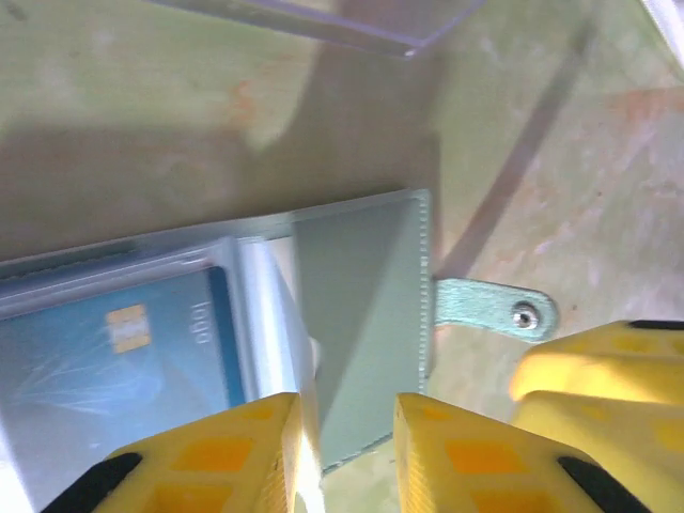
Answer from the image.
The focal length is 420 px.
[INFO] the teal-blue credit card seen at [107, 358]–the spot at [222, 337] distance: 1.1in
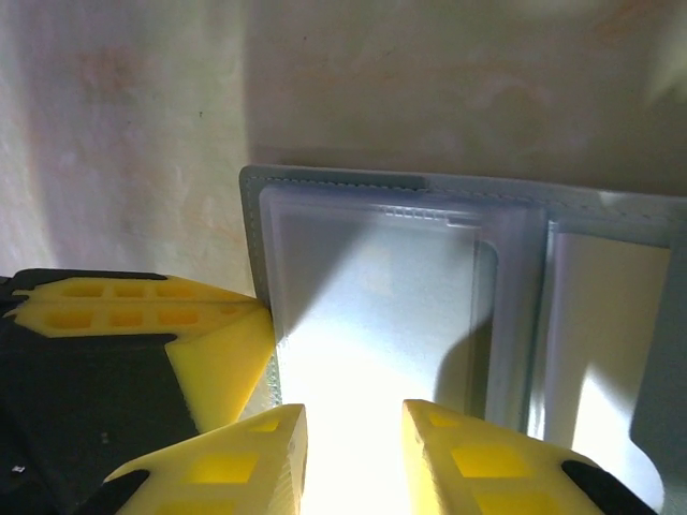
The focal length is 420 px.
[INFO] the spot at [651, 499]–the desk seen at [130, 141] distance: 7.7in
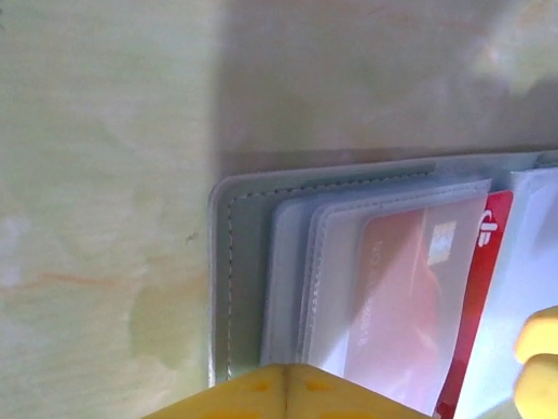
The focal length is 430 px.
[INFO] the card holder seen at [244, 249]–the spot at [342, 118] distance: 1.3in
